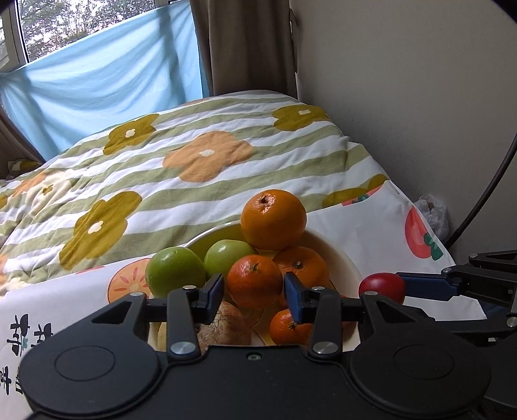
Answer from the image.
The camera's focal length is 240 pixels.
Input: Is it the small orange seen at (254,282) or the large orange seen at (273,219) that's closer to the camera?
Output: the small orange
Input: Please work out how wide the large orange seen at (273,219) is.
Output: approx. 5.9 centimetres
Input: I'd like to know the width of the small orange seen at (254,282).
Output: approx. 3.2 centimetres
